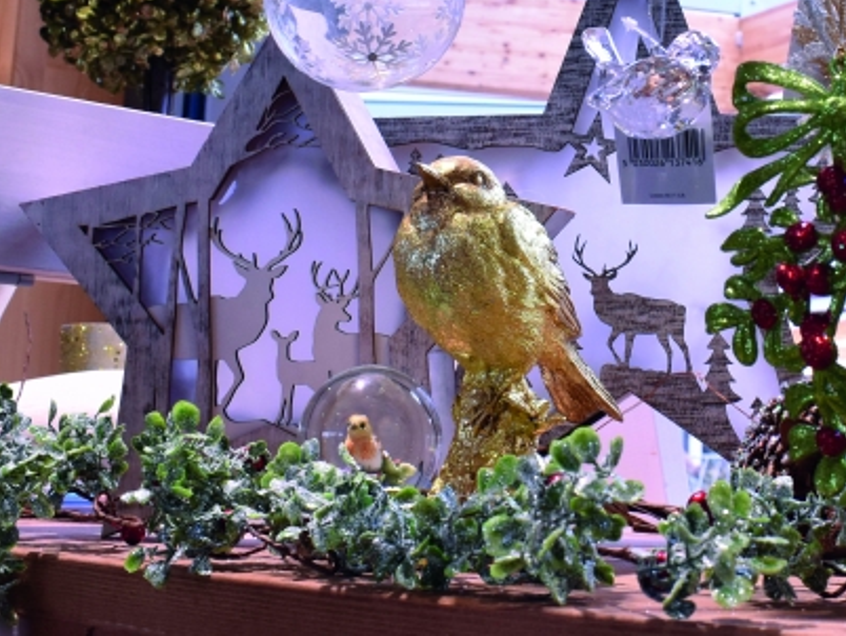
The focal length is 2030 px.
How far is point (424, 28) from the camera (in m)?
0.831
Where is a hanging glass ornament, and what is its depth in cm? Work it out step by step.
Location: (653, 81)
Endpoints: (600, 78), (710, 83)
Size in pixels = sqrt((710 - 600)**2 + (83 - 78)**2) = 110 px
Real size ~ 4.2 cm
Depth = focal length * real size / size in pixels = 2030 * 4.2 / 110 = 77.5 cm
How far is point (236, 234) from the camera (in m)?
0.949
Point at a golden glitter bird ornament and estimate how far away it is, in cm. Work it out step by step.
Location: (491, 312)
Endpoints: (445, 161), (529, 451)
Size in pixels = sqrt((529 - 445)**2 + (451 - 161)**2) = 302 px
Real size ~ 11.5 cm
Depth = focal length * real size / size in pixels = 2030 * 11.5 / 302 = 77.3 cm
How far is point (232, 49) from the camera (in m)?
1.188
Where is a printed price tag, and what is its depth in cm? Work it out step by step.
Location: (668, 167)
Endpoints: (619, 175), (712, 159)
Size in pixels = sqrt((712 - 619)**2 + (175 - 159)**2) = 94 px
Real size ~ 3.7 cm
Depth = focal length * real size / size in pixels = 2030 * 3.7 / 94 = 79.9 cm
